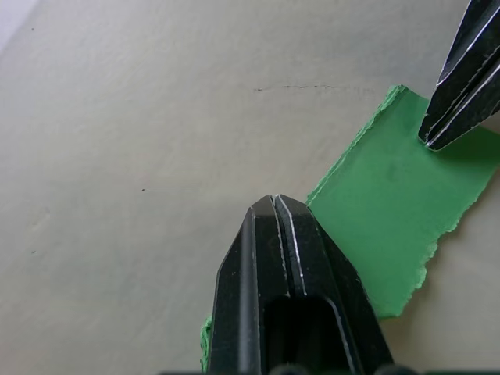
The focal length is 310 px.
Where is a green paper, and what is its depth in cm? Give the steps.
Pixel: (393, 194)
Opposite edges: (338, 161), (446, 231)
Size in pixels = √((446 - 338)² + (231 - 161)²) = 129 px
True size ≈ 4.0 cm
Depth = focal length × true size / size in pixels = 310 × 4.0 / 129 = 9.6 cm
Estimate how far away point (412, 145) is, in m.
0.11
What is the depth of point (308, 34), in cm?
13.7
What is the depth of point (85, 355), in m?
0.09
